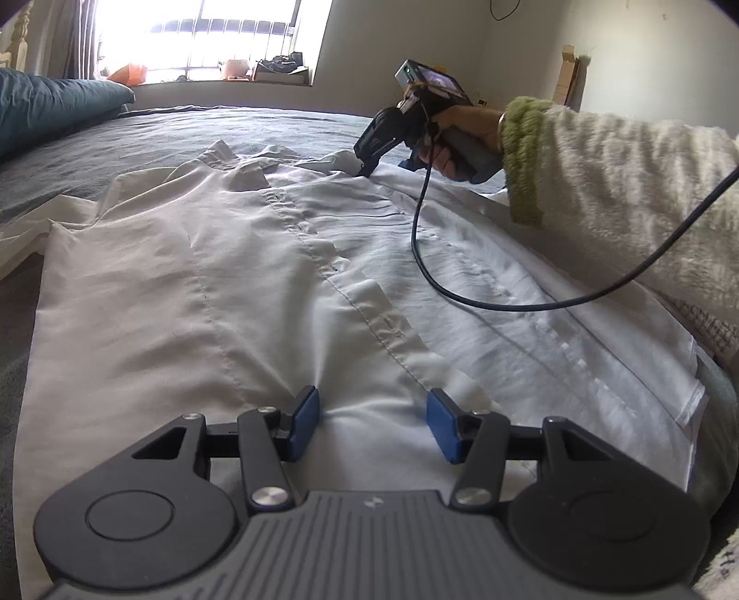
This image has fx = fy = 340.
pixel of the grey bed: [184, 134]
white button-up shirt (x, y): [230, 276]
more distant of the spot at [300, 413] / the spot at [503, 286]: the spot at [503, 286]
